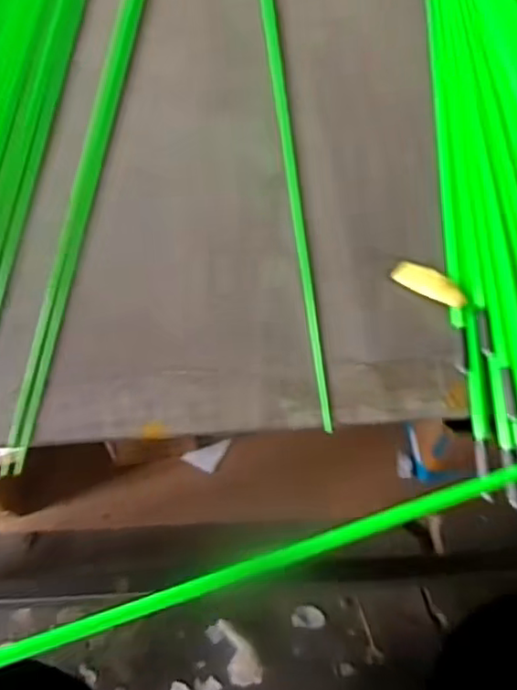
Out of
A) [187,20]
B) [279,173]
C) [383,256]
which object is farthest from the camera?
[187,20]

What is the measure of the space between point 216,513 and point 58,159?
0.743 meters

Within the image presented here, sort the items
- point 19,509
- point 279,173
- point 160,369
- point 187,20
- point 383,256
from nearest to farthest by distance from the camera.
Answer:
1. point 160,369
2. point 383,256
3. point 279,173
4. point 187,20
5. point 19,509

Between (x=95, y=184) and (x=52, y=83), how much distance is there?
0.618 ft

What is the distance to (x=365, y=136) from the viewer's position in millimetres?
625

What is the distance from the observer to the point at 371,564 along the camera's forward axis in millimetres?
1168

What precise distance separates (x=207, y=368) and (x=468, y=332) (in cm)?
20.0

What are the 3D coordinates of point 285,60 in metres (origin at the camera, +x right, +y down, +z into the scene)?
(0.031, -0.327, 0.696)

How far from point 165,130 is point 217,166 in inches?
3.19

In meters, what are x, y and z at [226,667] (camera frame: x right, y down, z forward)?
(-0.057, 0.544, 1.086)

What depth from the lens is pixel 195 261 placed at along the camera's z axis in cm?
53.7

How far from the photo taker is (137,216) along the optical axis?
572mm

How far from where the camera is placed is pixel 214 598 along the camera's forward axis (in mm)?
1145

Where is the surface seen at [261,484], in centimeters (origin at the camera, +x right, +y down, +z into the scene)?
(0.4, 25.5, 116.2)

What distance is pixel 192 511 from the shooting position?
1147 mm

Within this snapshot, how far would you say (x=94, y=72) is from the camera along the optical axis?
2.294 ft

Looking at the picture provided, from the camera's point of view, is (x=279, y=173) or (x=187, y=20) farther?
(x=187, y=20)

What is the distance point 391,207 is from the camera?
56.9cm

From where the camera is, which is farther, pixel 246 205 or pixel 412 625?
pixel 412 625

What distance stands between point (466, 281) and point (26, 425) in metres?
0.359

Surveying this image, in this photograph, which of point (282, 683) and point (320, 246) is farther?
point (282, 683)

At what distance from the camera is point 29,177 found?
1.978ft

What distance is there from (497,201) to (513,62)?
0.204m
